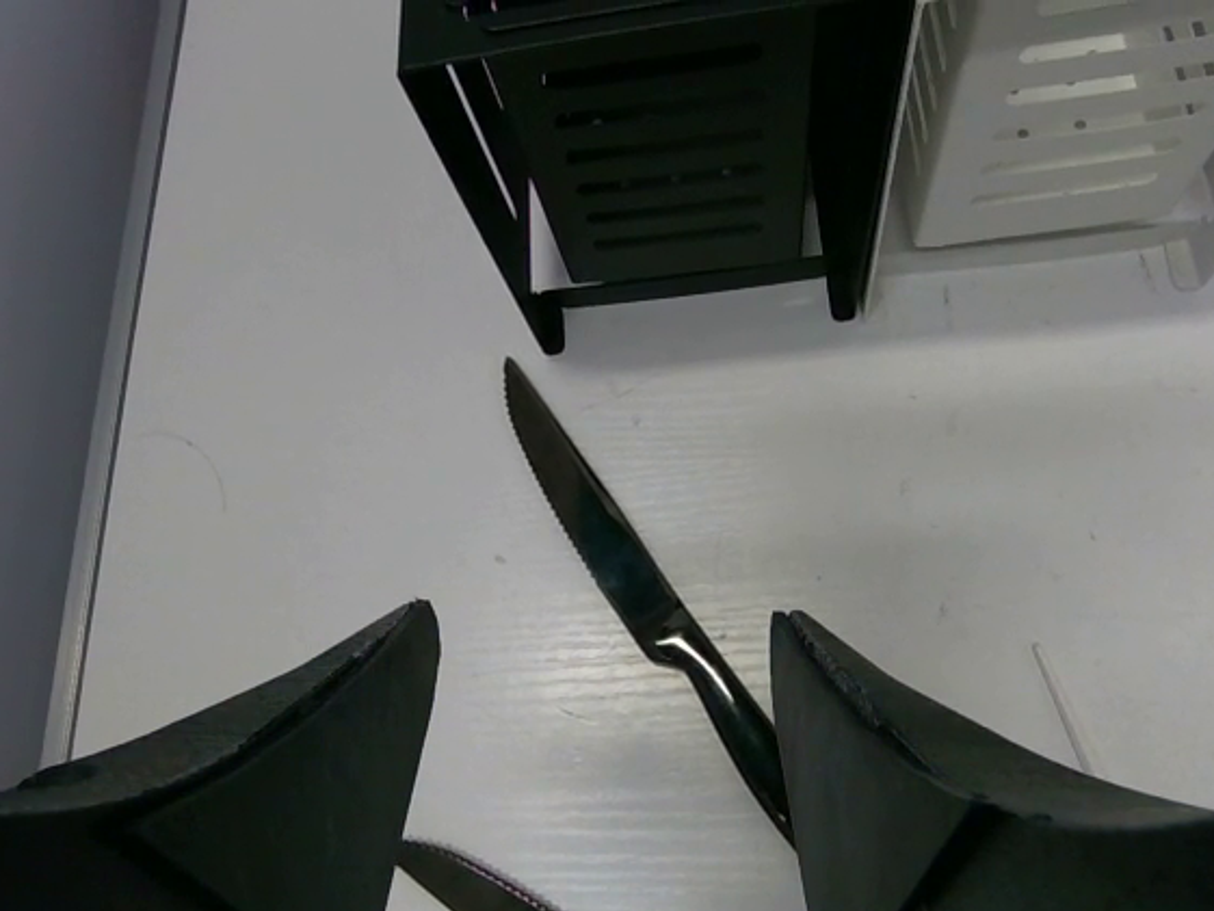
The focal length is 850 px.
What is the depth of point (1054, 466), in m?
0.26
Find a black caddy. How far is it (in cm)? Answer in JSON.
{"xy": [658, 130], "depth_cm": 21.0}
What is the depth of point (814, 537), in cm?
26.9
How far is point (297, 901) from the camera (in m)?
0.09
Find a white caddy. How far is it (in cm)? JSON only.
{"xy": [1091, 109], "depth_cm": 20.6}
